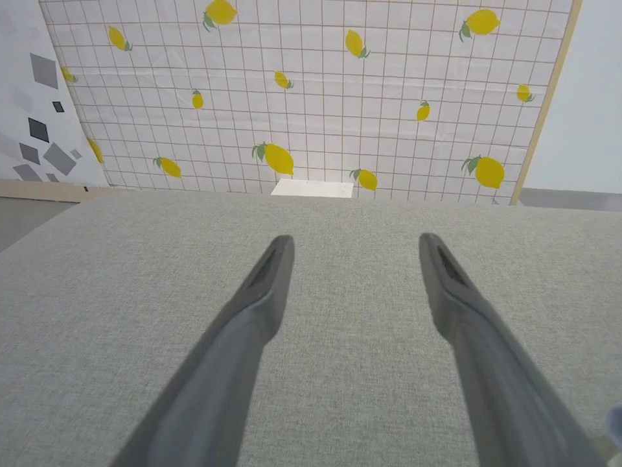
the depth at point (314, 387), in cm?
It's roughly 19.2 cm from the lens.

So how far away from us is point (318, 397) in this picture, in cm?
The depth is 18.6 cm.

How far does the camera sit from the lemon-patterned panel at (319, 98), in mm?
It's 739 mm away.

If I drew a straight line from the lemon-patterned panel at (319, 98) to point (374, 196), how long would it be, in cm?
Straight line: 28.9 cm.

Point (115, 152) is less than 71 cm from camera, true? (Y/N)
N.

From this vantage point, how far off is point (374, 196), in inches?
33.8 in.

